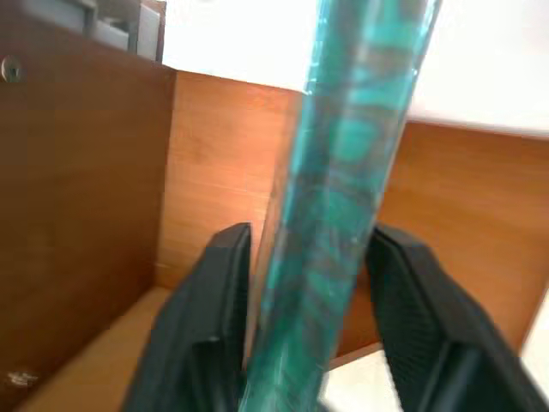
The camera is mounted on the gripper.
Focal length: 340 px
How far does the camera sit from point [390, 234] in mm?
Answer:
86 mm
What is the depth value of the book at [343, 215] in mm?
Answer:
76 mm
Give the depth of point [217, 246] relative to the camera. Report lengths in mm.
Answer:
85 mm
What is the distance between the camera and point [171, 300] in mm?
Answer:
69 mm
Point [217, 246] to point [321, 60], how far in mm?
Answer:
50 mm
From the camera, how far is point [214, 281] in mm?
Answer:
72 mm
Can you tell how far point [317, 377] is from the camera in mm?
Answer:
82 mm
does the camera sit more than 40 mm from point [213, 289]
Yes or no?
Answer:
Yes
